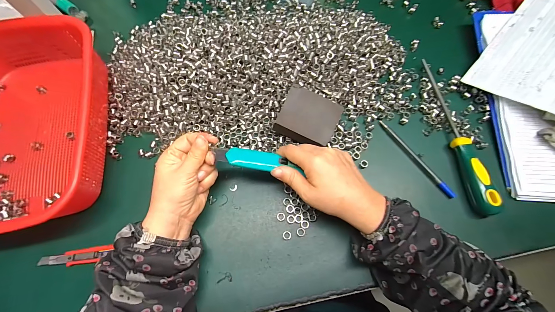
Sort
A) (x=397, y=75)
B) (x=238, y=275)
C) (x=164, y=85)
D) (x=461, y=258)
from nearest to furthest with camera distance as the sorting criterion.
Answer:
1. (x=461, y=258)
2. (x=238, y=275)
3. (x=164, y=85)
4. (x=397, y=75)

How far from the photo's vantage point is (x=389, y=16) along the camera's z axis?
0.47 meters

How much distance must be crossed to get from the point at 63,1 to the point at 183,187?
0.47m

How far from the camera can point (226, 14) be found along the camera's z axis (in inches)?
17.55

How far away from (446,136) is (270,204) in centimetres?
28.4

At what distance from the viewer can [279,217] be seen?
317 mm

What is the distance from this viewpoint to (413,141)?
0.36 metres

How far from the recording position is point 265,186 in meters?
0.34

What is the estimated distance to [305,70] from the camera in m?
0.37

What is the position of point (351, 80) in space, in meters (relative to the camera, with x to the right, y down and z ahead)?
(0.117, -0.119, 0.377)

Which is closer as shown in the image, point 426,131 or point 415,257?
point 415,257

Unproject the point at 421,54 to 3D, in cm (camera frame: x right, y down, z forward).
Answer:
(24.9, -17.6, 41.5)

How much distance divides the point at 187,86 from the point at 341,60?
235 millimetres

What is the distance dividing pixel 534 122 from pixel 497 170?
92 millimetres

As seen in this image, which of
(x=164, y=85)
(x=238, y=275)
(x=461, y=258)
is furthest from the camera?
(x=164, y=85)

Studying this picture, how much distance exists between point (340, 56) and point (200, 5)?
29.0 cm

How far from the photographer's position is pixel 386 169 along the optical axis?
0.34 m

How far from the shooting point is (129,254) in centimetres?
22.9

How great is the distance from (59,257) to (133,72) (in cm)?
27.1

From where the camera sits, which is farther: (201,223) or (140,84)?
(140,84)

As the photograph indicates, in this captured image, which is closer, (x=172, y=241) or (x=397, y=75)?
(x=172, y=241)

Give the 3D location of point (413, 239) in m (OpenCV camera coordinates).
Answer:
(0.140, 0.086, 0.246)

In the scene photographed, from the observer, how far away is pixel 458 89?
1.275 feet
